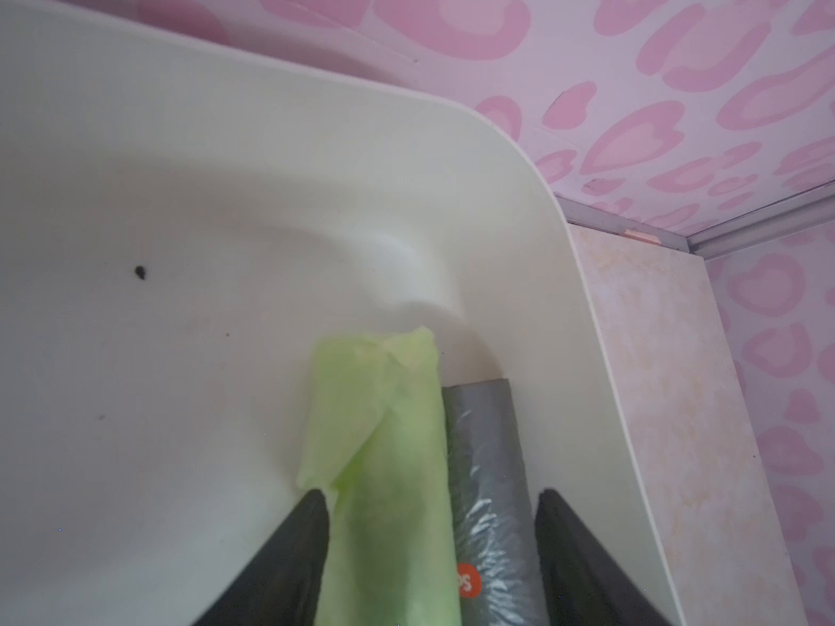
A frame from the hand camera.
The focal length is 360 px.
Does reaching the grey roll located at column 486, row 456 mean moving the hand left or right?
right
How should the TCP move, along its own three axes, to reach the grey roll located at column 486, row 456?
0.8 inches to the right, 0.9 inches down, 1.4 inches forward
